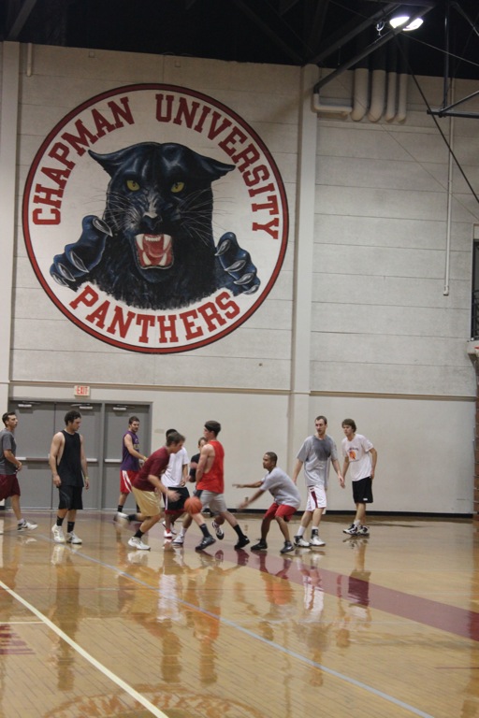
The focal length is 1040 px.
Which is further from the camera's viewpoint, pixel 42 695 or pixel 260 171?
pixel 260 171

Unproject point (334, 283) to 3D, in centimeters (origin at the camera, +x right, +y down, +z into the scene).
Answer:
(224, -178, 2450)

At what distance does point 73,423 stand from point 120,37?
12527 mm

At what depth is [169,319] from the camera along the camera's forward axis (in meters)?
23.8

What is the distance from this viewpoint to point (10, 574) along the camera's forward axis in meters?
11.9

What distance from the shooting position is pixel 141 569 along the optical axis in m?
12.8

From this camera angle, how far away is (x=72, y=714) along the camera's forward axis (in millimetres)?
6152

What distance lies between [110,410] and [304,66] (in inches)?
366

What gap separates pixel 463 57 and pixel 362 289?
658 centimetres

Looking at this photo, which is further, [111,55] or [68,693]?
[111,55]

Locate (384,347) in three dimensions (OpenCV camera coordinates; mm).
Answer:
(3457, -278, 24656)

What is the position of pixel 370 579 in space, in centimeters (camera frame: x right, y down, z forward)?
(162, 271, 1278)

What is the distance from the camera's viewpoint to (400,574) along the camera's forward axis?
13406 mm

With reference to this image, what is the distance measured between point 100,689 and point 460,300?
19.6m

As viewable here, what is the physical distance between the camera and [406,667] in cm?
786

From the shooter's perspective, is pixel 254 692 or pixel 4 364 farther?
pixel 4 364

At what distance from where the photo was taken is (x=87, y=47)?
78.8 feet

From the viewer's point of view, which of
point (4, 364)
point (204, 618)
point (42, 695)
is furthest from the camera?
point (4, 364)

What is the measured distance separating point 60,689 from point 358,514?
1213 cm

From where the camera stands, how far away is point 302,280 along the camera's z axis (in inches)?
950

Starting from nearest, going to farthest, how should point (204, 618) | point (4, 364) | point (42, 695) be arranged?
point (42, 695), point (204, 618), point (4, 364)

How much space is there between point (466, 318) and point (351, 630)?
1671 centimetres

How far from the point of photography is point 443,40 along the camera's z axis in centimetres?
2603
